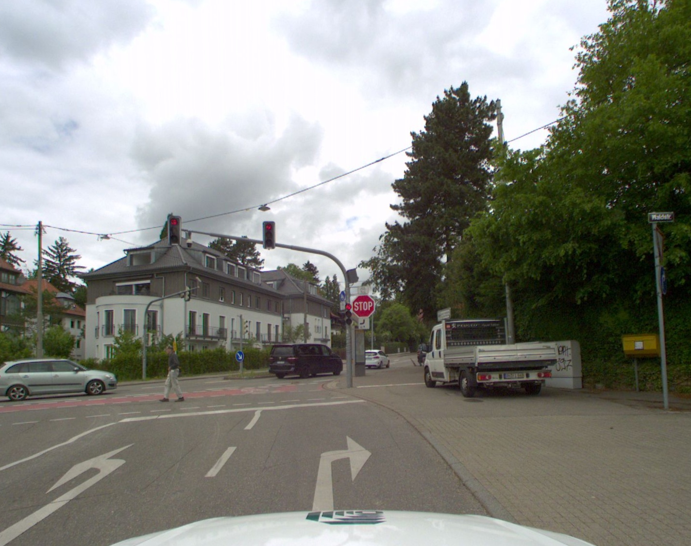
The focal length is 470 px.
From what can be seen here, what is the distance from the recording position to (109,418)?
33.5 feet

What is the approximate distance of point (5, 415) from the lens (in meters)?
11.6

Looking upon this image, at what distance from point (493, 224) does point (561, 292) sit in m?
2.66

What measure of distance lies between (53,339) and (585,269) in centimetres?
4131

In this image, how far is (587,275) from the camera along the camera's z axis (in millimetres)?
13105

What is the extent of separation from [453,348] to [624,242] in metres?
4.87

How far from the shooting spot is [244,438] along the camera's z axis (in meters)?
7.17

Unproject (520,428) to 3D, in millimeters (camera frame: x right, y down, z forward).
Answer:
(2795, 2458, 7340)

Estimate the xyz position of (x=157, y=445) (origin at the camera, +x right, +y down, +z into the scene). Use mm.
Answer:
(-2827, 2551, 6761)

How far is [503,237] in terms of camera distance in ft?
45.0

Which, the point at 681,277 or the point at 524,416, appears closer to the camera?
the point at 524,416

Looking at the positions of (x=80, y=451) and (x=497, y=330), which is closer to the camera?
(x=80, y=451)

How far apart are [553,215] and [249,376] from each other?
17515 mm

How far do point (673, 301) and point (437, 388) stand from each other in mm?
6722

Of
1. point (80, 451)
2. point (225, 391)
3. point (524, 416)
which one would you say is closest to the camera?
point (80, 451)

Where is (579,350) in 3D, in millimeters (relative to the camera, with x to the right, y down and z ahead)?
(6916, 2311, 13902)

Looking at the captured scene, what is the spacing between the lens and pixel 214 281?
48560 mm

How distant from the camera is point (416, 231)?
2829 centimetres

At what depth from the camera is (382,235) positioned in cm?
2941

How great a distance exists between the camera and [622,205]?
38.4ft

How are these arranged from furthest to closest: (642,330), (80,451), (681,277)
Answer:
1. (642,330)
2. (681,277)
3. (80,451)

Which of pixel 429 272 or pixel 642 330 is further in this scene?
pixel 429 272

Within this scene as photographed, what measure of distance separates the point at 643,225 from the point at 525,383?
474 centimetres
